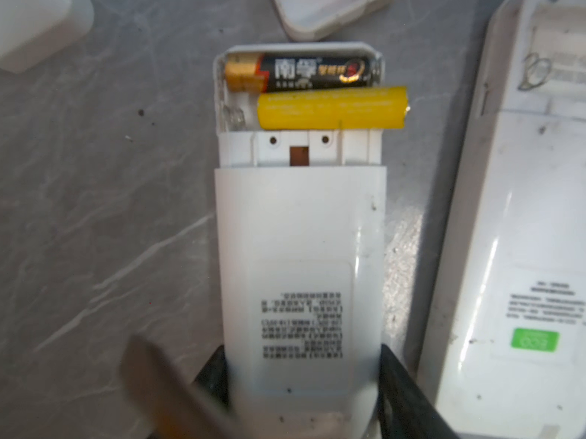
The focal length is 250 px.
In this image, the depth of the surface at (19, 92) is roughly 9.5 centimeters.
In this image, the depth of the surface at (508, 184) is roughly 7.3 centimeters.
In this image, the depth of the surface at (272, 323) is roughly 7.8 centimeters.
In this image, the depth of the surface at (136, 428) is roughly 11.7 centimeters.
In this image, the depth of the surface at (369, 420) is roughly 8.3 centimeters.
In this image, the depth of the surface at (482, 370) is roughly 8.2 centimeters.
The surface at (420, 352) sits 10.1 centimeters from the camera.
